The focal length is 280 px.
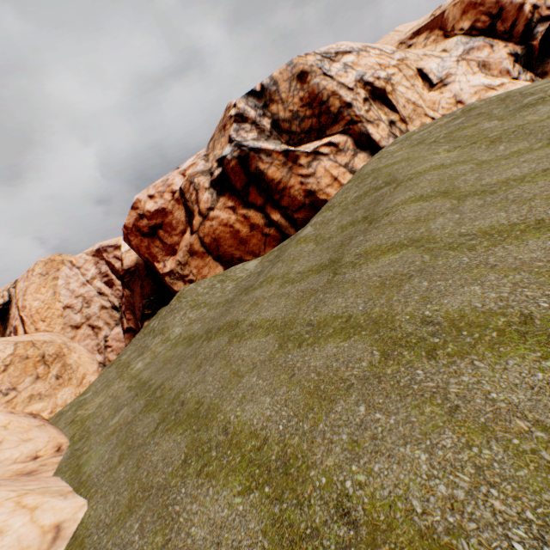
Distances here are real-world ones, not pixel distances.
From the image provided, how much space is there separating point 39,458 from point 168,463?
33.4 feet

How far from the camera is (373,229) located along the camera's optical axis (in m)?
9.91

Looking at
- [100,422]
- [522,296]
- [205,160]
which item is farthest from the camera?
[205,160]

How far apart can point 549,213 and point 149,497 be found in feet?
31.3

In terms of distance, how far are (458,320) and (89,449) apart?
514 inches

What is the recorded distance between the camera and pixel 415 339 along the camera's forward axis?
4520mm

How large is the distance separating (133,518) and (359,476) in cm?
432

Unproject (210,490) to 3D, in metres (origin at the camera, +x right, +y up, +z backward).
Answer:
(-1.00, -3.31, -4.23)

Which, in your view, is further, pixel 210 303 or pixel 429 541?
pixel 210 303

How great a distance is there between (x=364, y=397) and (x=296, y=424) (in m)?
1.18

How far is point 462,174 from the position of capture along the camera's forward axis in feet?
32.2

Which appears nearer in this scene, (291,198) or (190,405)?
(190,405)

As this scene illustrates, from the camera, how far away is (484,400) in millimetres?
3109

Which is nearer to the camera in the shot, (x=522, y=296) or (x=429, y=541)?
(x=429, y=541)

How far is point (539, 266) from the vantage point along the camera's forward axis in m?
4.46

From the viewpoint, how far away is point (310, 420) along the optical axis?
13.9 feet

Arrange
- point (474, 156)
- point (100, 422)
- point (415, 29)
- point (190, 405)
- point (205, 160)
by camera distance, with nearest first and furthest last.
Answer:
point (190, 405) < point (474, 156) < point (100, 422) < point (205, 160) < point (415, 29)

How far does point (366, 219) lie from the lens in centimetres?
1138

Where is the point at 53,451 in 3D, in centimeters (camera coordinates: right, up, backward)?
(-962, -768, -1196)

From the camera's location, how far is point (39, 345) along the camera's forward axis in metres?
21.9

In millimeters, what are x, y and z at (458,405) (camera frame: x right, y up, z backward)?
(2131, -1512, -3193)

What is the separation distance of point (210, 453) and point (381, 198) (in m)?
11.8

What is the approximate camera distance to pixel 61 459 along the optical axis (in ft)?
38.1
